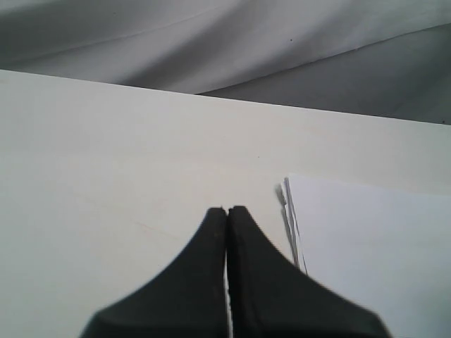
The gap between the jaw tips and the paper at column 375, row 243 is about 319mm.
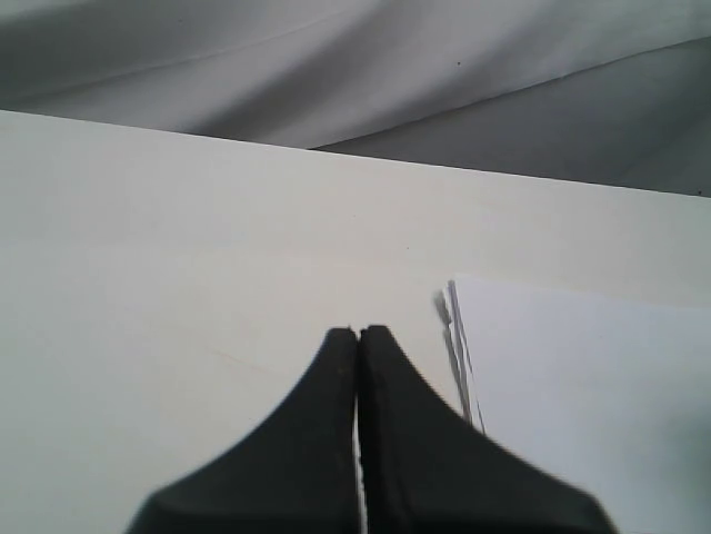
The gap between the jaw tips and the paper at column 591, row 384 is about 319mm.
